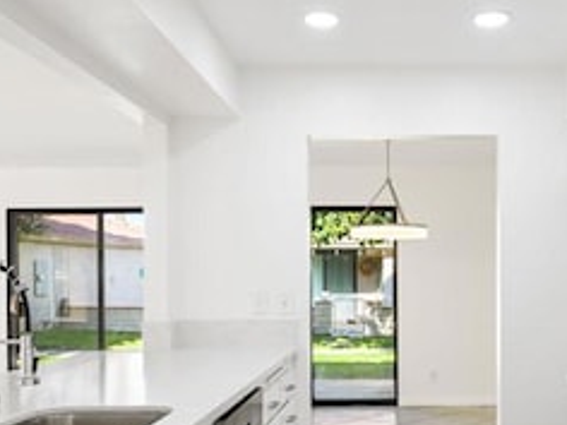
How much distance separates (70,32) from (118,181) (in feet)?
18.2

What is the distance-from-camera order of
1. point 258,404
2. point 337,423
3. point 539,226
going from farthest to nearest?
point 337,423 > point 539,226 > point 258,404

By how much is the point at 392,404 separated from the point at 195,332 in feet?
13.1

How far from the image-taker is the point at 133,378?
2968 millimetres

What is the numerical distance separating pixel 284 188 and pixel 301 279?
494mm

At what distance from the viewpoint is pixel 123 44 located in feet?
9.97

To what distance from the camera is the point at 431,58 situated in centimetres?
394

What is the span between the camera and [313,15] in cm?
338

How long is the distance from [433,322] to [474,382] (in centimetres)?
74

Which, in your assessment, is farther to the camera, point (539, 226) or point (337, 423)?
point (337, 423)

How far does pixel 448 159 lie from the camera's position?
23.6ft

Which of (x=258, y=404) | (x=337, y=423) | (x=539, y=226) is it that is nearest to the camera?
(x=258, y=404)

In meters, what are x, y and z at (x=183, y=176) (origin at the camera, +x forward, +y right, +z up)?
(4.21, -0.50, 0.18)

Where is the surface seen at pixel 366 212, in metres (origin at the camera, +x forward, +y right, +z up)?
(7.71, 0.87, -0.01)

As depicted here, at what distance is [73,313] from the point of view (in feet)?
27.7

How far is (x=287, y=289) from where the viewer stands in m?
4.04

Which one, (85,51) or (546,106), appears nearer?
(85,51)

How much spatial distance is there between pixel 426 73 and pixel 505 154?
2.02 feet

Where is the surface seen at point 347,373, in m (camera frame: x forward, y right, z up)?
(7.87, 0.69, -1.71)

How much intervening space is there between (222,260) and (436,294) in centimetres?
395

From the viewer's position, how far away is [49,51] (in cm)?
288

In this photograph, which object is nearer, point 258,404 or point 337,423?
point 258,404

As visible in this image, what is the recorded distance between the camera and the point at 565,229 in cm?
386
